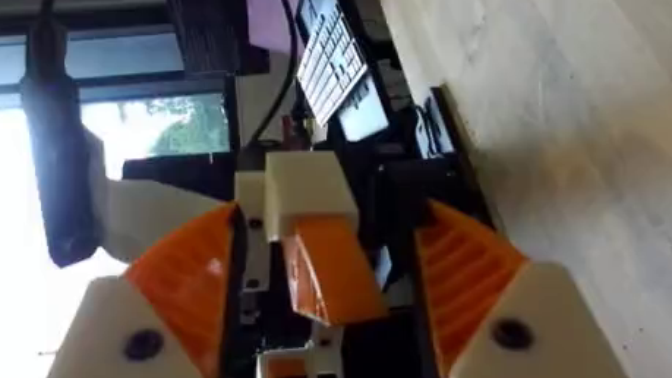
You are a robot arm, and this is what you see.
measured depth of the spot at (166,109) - 136 in.
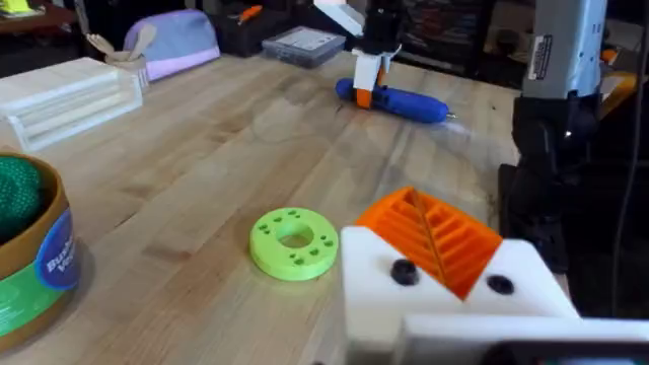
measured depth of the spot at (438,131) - 26 in.
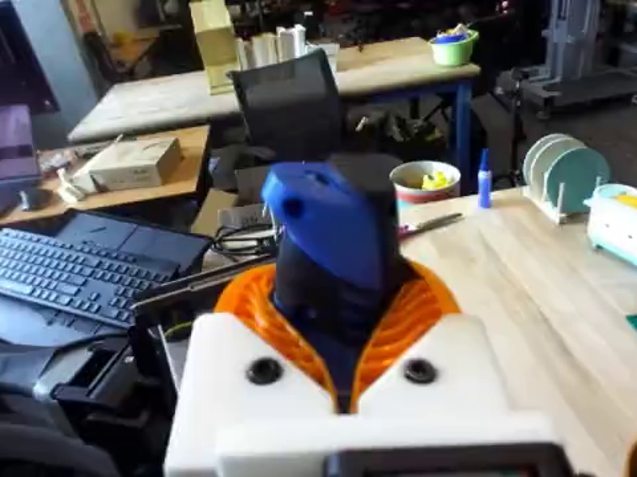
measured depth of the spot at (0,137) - 70 in.
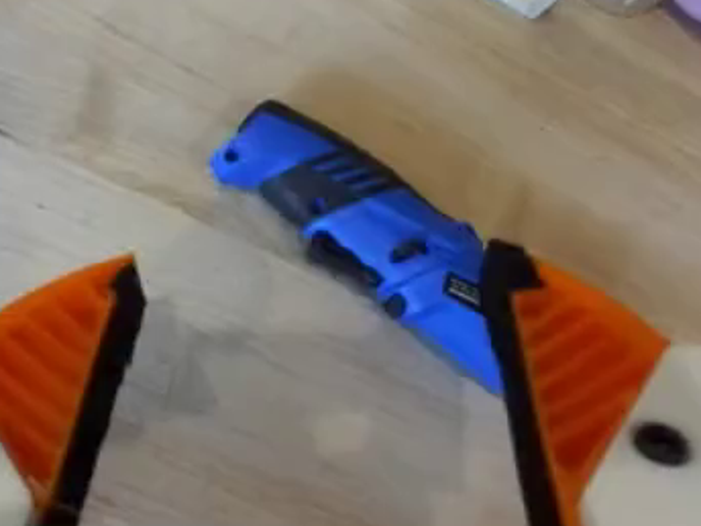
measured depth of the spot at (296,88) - 15 in.
